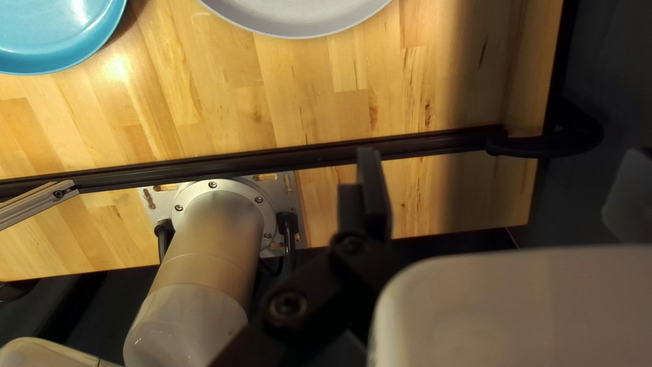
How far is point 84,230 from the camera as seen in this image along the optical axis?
527 mm

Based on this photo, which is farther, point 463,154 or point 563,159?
point 563,159

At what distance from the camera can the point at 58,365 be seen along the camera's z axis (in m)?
0.254

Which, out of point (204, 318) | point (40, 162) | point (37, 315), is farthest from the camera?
point (37, 315)

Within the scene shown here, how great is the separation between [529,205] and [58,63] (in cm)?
54.4

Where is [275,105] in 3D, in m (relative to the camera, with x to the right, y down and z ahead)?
(-0.054, -0.083, 0.438)

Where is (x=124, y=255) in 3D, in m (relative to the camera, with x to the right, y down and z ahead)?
(-0.267, 0.095, 0.551)

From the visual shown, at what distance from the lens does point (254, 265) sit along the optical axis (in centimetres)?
41.9

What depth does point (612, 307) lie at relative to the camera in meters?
0.067

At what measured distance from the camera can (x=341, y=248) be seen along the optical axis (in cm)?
10.2

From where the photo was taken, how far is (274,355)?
0.281ft

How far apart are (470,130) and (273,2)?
248 millimetres

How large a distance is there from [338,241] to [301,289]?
0.60 inches

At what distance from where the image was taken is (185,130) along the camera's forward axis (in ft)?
1.484

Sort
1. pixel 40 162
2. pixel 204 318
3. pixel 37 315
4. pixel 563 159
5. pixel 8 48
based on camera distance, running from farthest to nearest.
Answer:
pixel 37 315 → pixel 563 159 → pixel 40 162 → pixel 8 48 → pixel 204 318

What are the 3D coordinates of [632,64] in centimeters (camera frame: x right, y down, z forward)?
(32.3, -12.6, 43.0)

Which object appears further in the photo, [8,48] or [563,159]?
[563,159]

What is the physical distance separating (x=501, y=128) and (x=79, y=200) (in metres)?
0.502

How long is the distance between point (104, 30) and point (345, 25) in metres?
0.222

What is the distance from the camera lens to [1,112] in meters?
0.436

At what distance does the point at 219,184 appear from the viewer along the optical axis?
478 millimetres

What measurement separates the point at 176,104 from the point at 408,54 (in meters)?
0.247

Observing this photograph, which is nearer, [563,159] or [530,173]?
[530,173]
